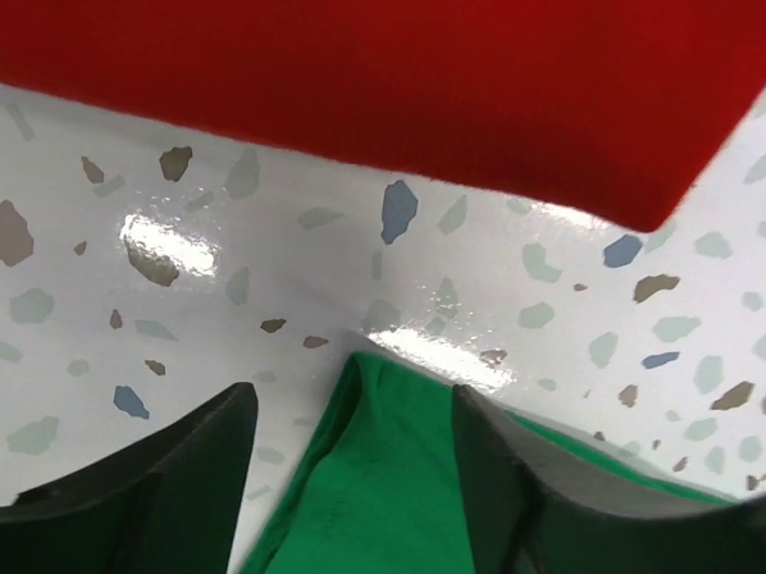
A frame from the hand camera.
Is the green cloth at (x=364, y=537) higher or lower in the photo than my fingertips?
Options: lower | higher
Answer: lower
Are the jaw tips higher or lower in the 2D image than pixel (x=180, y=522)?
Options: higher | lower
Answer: higher
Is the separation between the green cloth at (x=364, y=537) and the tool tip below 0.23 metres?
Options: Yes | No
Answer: Yes
